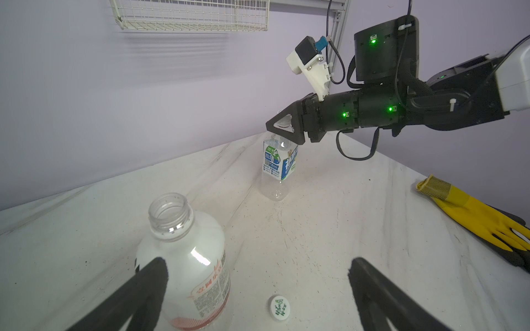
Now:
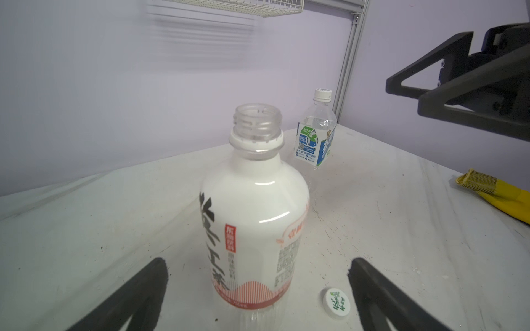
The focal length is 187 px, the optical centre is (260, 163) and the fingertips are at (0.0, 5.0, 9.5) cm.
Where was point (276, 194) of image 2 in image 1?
[186, 264]
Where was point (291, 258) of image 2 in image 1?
[211, 298]
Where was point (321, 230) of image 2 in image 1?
[281, 240]
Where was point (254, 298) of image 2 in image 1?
[186, 325]
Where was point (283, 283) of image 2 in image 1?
[211, 312]
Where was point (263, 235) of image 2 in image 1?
[175, 296]
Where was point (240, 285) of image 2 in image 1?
[171, 319]
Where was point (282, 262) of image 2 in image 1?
[201, 304]
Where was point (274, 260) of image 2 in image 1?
[191, 306]
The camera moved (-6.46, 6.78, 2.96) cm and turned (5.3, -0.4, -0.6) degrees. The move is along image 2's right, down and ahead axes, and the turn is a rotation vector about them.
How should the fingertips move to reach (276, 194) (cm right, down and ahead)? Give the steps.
In image 1: (186, 264)
Lens distortion: small
Corrected for the turn = (186, 264) rotated by (-5.3, 0.4, 0.6) degrees = (182, 286)
Parallax in x = 182 - 276 = -94 px
Pixels from centre = 182 - 260 = -78 px
Depth = (focal length × move right - pixels from centre × move ahead) / parallax = (187 × (-6.46) - (-78) × 2.96) / (-94) = (-1208.02 - (-230.88)) / (-94) = -977.14 / (-94) = 10.4 cm
Right of the camera ≈ 0.8 cm
Down from the camera ≈ 1.6 cm
Offset = (right, down, depth) - fingertips = (0.8, 1.6, 10.4) - (0.0, 5.0, 9.5) = (0.8, -3.4, 0.9) cm
Would the fingertips close on that exact spot? no
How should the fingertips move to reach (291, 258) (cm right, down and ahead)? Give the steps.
In image 1: (211, 298)
Lens distortion: small
Corrected for the turn = (211, 298) rotated by (-5.3, 0.4, 0.6) degrees = (207, 325)
Parallax in x = 207 - 291 = -84 px
Pixels from centre = 207 - 260 = -53 px
Depth = (focal length × move right - pixels from centre × move ahead) / parallax = (187 × (-6.46) - (-53) × 2.96) / (-84) = (-1208.02 - (-156.88)) / (-84) = -1051.14 / (-84) = 12.5 cm
Right of the camera ≈ 2.0 cm
Down from the camera ≈ 6.0 cm
Offset = (right, down, depth) - fingertips = (2.0, 6.0, 12.5) - (0.0, 5.0, 9.5) = (2.0, 1.0, 3.0) cm
Would the fingertips close on that exact spot? no
